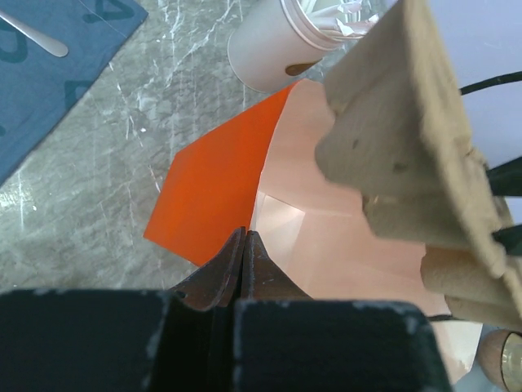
**Going 0.1m along the direction the fingers point: short of the spoon at 50,44 still?**
Yes.

**Going 0.02m along the direction the fingers point: short of the orange paper bag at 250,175 still?**
Yes.

**Going 0.5m along the direction the fingers point: short of the placemat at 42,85 still?**
No.

**Do we move right or left to line up with the placemat?**
left

**hmm, the spoon at 50,44... left of my hand or right?**
left

